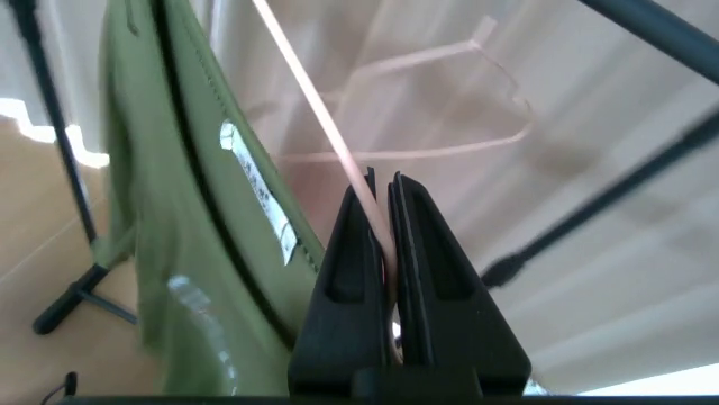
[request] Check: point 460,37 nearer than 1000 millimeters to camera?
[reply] yes
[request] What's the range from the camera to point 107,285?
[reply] 94.1 centimeters
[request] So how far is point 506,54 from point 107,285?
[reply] 105.7 centimeters
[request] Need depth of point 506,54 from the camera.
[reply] 52.8 centimeters
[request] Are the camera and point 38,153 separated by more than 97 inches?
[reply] no
